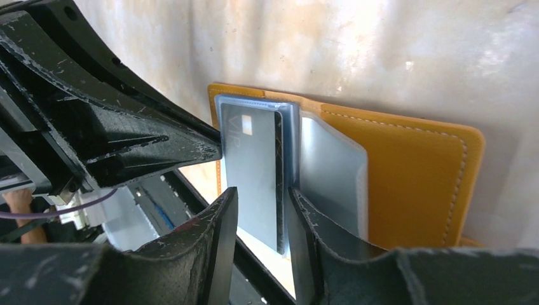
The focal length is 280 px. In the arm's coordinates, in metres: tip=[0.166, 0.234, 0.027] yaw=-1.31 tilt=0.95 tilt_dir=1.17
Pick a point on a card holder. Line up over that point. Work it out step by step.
Card holder: pixel (423, 152)
Spot straight below the gripper: (273, 187)
Error right in the picture ≈ 0.070 m
Error up in the picture ≈ 0.038 m
Picture right, in the arm's axes = (cos(yaw), sin(yaw)) = (cos(-1.31), sin(-1.31)) = (0.258, -0.966)
Picture up, in the arm's axes = (-sin(yaw), cos(yaw)) = (0.966, 0.258)
Move = error right × picture right + error up × picture up = 0.070 × (0.258, -0.966) + 0.038 × (0.966, 0.258) = (0.055, -0.058) m
New position = tip + move = (0.166, 0.234) + (0.055, -0.058) = (0.221, 0.176) m
Distance to move = √(0.055² + (-0.058)²) = 0.080 m
Lined up already (within 0.02 m)? 0.080 ≥ 0.02, so no
